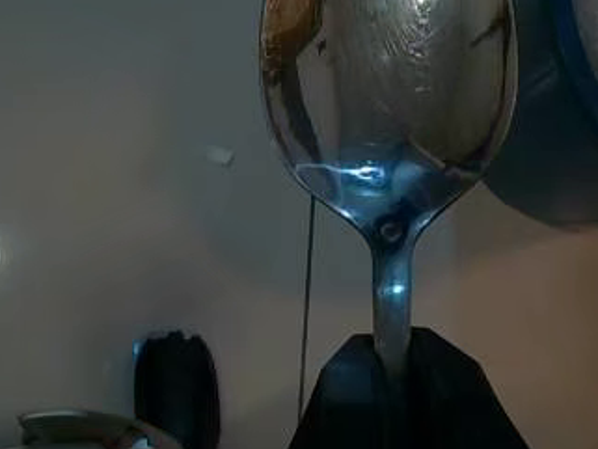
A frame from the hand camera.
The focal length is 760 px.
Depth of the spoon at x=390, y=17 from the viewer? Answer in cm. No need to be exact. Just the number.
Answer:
12
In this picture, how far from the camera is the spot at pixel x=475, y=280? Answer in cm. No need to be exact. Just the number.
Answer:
64
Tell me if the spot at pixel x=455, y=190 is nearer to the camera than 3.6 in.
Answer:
no
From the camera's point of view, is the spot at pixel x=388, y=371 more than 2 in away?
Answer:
yes
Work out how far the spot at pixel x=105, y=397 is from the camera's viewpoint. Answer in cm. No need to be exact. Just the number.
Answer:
61
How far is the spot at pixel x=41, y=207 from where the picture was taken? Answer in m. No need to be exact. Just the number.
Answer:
0.62
